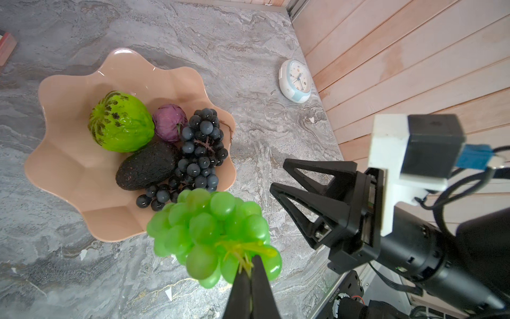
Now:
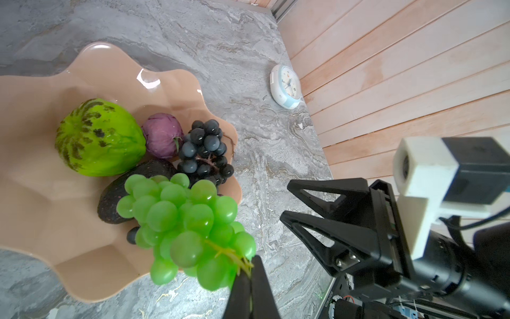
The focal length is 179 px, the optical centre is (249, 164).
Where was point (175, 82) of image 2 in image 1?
[181, 78]
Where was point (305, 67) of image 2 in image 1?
[321, 62]
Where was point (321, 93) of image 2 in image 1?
[337, 87]
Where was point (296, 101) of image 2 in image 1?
[305, 95]
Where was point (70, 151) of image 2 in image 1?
[96, 129]
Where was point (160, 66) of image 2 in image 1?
[173, 66]
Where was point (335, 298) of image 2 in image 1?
[341, 295]
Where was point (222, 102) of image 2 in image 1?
[229, 96]
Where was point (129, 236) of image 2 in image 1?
[137, 201]
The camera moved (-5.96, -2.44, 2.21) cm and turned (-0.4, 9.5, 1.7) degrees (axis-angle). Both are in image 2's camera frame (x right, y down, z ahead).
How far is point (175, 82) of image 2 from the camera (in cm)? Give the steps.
Same point in image 1: (181, 78)
Lens distortion: small, but non-square pixels can throw off triangulation
Estimated depth: about 24.9 cm
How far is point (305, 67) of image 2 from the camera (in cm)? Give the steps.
Same point in image 1: (321, 62)
Lens distortion: small, but non-square pixels can throw off triangulation
Estimated depth: about 60.2 cm
